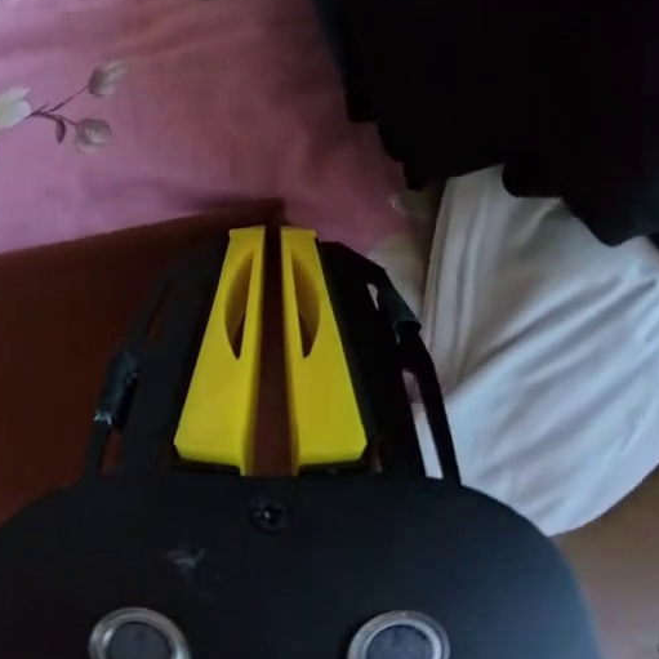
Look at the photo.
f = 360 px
Question: What's the depth to the white pillow located at (580, 360) in centimeters?
Answer: around 20.4 cm

Question: Relative to the camera, is the point at (36, 92) nearer than the point at (205, 414)?
Answer: no

Question: What depth would a depth sensor at the camera report for the point at (157, 141) in centimeters?
Answer: around 19.7 cm

Question: How far does the camera sit from the point at (528, 452) in centimeters?
Answer: around 22.0 cm

Question: Could you estimate how far the point at (403, 252) is from the camera in centimeters?
Answer: around 23.3 cm

Question: From this vantage point, how far off is the point at (280, 90) in centimeters?
Answer: around 20.2 cm

